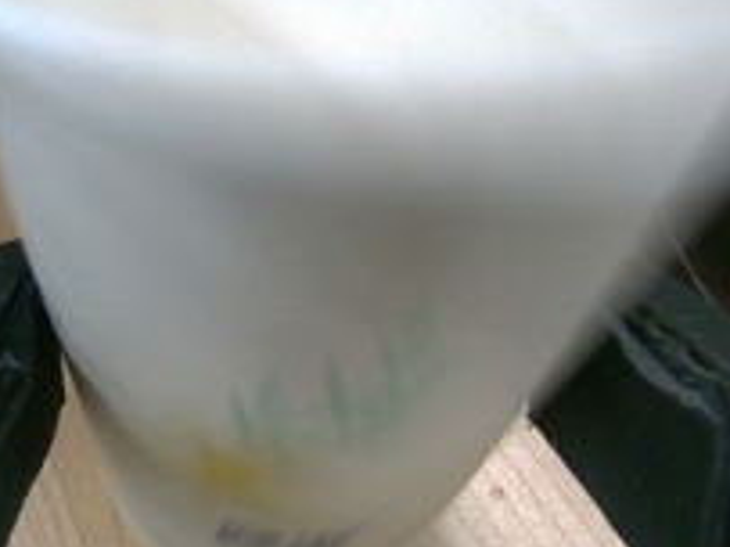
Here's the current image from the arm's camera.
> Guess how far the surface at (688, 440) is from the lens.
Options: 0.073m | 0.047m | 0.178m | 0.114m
0.073m
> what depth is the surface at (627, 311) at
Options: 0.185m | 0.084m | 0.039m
0.084m
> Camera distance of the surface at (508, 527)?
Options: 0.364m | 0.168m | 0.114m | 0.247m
0.168m
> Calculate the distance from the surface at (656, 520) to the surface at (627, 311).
0.020m.
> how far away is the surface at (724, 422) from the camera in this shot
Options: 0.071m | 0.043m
0.071m
